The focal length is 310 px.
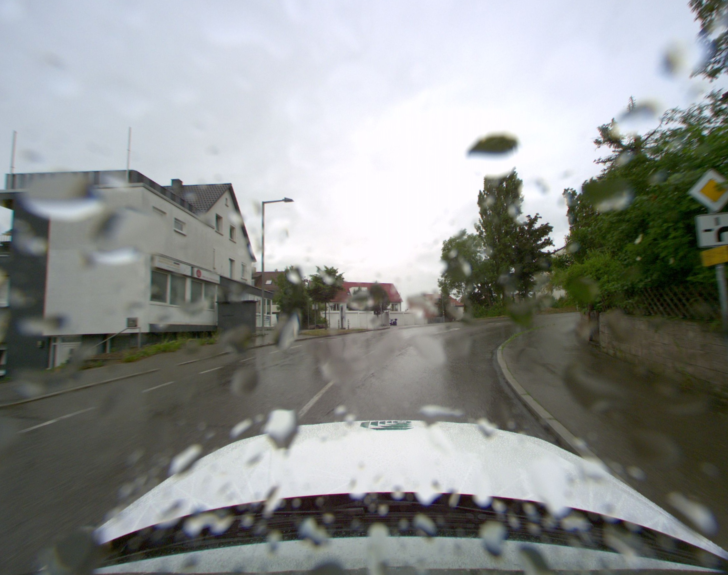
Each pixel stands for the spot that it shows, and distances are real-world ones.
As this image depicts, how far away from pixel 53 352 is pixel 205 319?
19.7ft

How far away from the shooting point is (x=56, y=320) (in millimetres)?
13850

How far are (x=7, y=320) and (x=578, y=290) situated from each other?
908 inches

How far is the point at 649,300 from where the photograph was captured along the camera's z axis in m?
5.96

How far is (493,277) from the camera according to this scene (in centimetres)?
3838

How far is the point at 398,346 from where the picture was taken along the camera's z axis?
39.4ft

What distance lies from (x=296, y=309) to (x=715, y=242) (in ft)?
124

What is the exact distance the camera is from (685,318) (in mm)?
4858

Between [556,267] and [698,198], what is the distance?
45.7 feet

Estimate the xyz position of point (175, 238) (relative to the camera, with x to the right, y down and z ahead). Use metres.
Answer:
(-9.33, -2.36, 16.30)

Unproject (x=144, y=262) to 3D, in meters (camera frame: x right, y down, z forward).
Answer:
(-9.28, -1.00, 13.90)

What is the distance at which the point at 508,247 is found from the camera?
40.1 m

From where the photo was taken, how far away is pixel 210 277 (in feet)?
60.9

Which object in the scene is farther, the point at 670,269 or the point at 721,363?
the point at 670,269

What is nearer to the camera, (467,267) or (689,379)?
(689,379)

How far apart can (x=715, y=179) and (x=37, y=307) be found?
21101mm

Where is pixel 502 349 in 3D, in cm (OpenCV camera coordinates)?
(429, 189, 938)

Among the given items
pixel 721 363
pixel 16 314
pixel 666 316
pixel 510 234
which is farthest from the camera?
pixel 510 234

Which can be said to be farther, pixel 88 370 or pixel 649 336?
pixel 88 370

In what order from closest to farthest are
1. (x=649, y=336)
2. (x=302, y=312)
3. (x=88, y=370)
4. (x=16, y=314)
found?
1. (x=649, y=336)
2. (x=88, y=370)
3. (x=16, y=314)
4. (x=302, y=312)

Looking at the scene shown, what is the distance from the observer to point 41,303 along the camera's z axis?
46.5ft

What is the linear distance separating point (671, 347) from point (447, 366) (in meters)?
4.17

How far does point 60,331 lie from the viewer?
13765 mm
